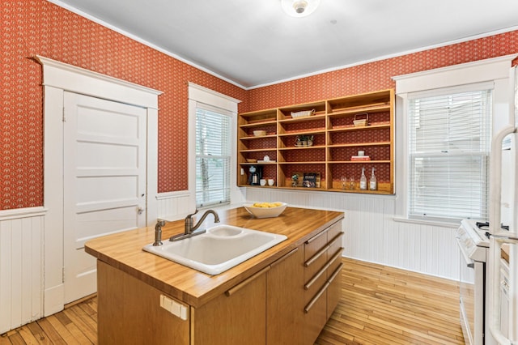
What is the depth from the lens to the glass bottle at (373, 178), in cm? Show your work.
Edges: (373, 167), (373, 190)
Physical span across the view ≈ 31.4 cm
Span in the image = 190 − 167 = 23 px
Focal length ≈ 250 px
Distance from the camera = focal length × physical span ÷ span in the image = 250 × 31.4 ÷ 23 = 341.3 cm
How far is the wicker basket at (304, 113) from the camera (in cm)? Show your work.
Edges: (290, 115), (315, 112)
Physical span across the view ≈ 38.0 cm
Span in the image = √((315 − 290)² + (115 − 112)²) = 25 px
Distance from the camera = focal length × physical span ÷ span in the image = 250 × 38.0 ÷ 25 = 380.0 cm
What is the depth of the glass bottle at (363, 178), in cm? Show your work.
Edges: (363, 167), (363, 190)
Physical span across the view ≈ 31.4 cm
Span in the image = 190 − 167 = 23 px
Distance from the camera = focal length × physical span ÷ span in the image = 250 × 31.4 ÷ 23 = 341.3 cm
